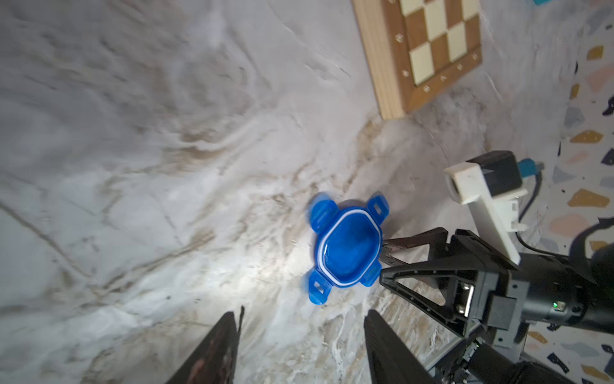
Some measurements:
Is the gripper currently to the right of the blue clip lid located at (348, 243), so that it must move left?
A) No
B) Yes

A

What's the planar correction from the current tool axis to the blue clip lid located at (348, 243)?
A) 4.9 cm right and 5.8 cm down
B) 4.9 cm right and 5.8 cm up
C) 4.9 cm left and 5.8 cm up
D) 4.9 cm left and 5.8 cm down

A

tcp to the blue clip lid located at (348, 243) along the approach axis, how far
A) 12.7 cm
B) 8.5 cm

A

